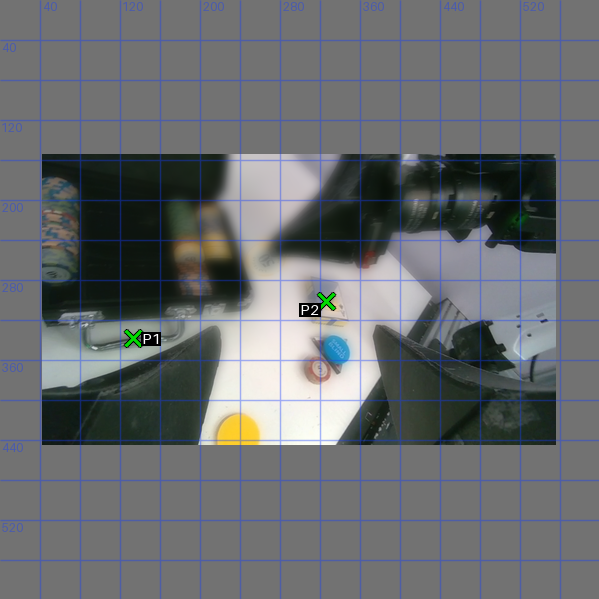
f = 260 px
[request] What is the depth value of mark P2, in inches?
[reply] Looks like 18.6 in.
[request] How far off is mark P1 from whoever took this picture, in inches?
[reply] Around 11.8 in.
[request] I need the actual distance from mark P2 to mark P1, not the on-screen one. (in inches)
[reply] Approximately 11.9 in.
